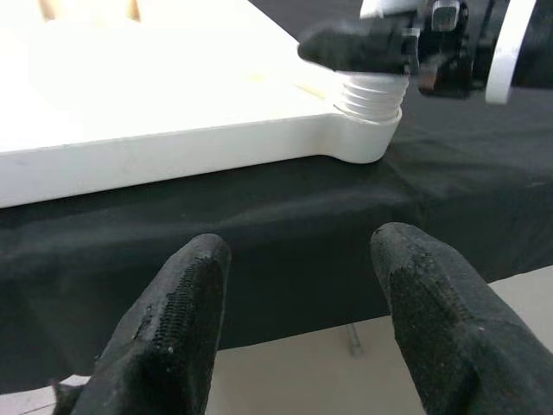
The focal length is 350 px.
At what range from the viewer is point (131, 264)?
8.07 inches

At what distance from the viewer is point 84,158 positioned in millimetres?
212

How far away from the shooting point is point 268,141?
25.3 cm

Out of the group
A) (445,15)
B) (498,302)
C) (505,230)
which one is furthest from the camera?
(505,230)

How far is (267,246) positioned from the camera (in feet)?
0.743

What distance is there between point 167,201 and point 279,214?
0.072 meters

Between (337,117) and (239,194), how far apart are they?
0.091 m

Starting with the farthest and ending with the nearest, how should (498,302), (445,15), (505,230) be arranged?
1. (505,230)
2. (445,15)
3. (498,302)

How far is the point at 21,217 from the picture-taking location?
0.206m

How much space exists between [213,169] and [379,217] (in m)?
0.122

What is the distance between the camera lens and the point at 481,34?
186 mm

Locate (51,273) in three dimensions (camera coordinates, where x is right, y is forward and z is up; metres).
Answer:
(-0.128, 0.193, -0.039)

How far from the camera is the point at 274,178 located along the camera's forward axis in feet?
0.820

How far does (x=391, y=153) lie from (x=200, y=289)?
0.823 ft

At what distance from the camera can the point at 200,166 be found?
0.805 ft

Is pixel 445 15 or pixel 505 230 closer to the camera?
pixel 445 15

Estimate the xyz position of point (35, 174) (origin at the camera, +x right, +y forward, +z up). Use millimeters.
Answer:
(-147, 208, 18)

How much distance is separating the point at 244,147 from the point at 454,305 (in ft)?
0.670

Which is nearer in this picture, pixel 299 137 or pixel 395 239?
pixel 395 239

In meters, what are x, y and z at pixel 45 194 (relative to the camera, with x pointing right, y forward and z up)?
(-0.147, 0.216, 0.006)

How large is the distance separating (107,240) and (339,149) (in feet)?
0.565

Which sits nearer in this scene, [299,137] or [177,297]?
[177,297]

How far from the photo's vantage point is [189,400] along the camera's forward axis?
0.211 ft
